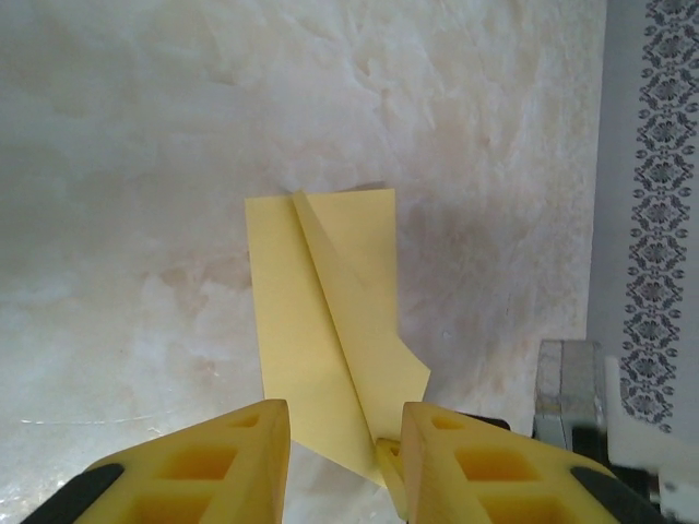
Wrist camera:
Query: Which way, and how far, should the hand shift sideways to be centered on the paper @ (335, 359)? Give it in centimeters.
Result: 0.5 centimetres to the left
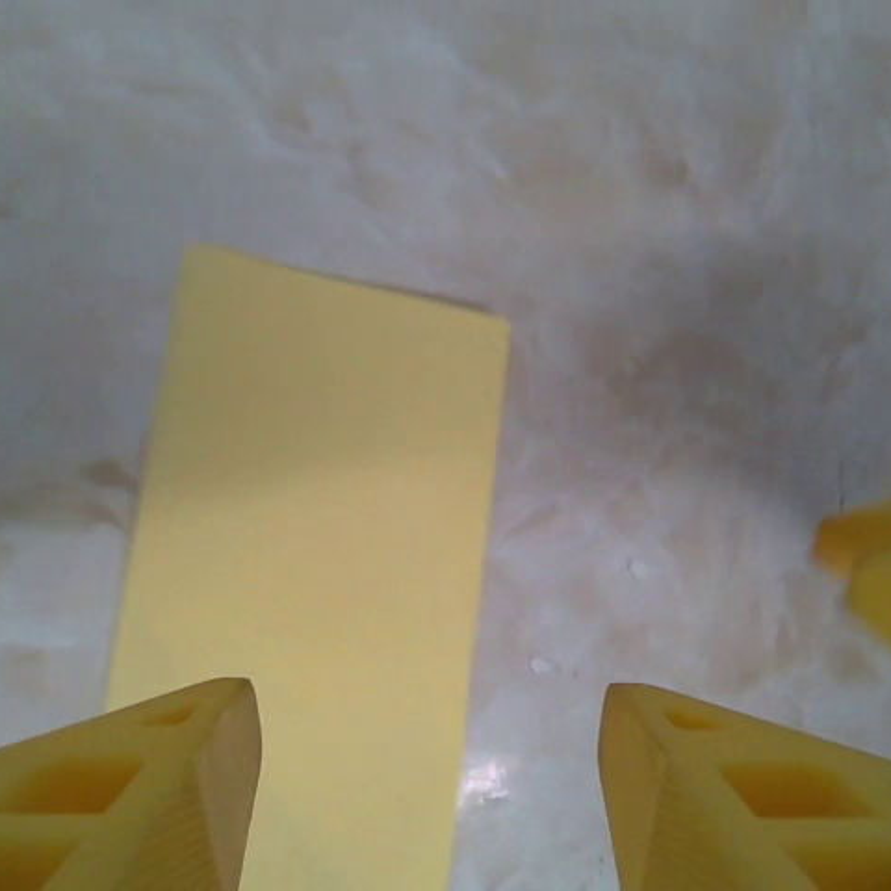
Query: Which way, and how far, should the hand shift sideways to be centered on the yellow paper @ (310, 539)? Give it in centimeters.
Result: 3.3 centimetres to the left
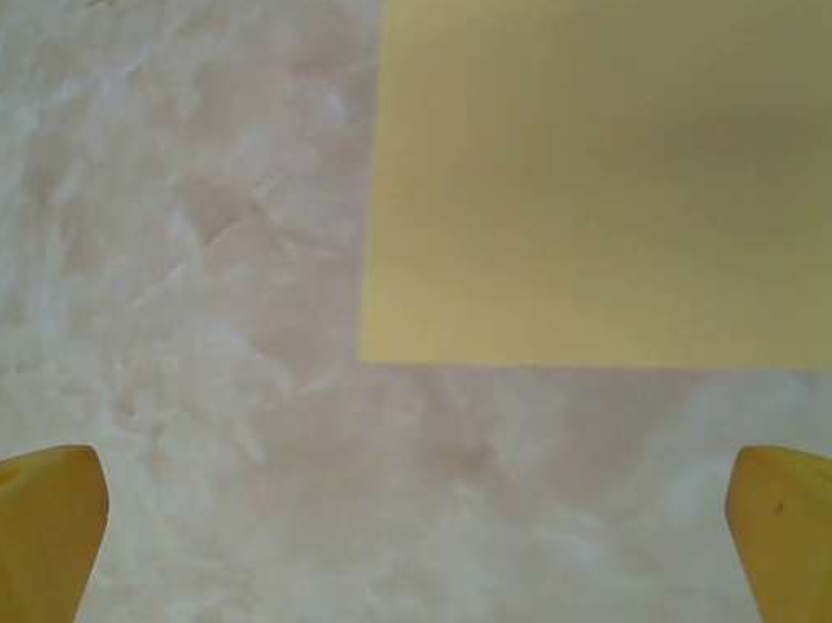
Query: Which way, and how far, should the hand shift sideways to be centered on the yellow paper @ (656, 153)? Give it in centimeters.
Result: 7.1 centimetres to the right
